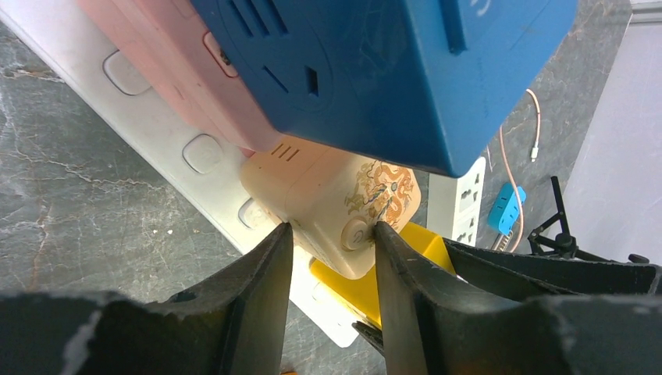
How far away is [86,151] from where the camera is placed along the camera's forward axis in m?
0.147

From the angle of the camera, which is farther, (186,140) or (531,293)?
(531,293)

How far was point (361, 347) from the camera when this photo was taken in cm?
33.7

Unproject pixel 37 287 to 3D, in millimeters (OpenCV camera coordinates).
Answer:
(-134, 44, 150)

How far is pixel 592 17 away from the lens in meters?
0.476

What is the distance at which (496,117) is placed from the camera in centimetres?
6.5

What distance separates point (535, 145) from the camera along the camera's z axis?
47.1 cm

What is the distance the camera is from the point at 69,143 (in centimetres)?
14.2

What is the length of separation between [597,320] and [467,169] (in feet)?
0.123

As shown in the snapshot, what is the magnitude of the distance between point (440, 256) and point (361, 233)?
0.254 feet

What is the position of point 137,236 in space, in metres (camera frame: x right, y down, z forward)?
(-0.101, 0.024, 0.171)

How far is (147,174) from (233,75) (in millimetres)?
98

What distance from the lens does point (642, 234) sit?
1.959 feet

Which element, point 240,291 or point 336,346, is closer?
point 240,291

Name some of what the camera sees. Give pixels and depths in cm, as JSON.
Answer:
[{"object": "white strip", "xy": [149, 124], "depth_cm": 13.1}, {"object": "cream plug", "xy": [328, 191], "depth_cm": 12.3}]

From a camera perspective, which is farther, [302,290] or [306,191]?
[302,290]

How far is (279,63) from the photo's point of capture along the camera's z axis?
0.248ft

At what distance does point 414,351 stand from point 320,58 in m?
0.063
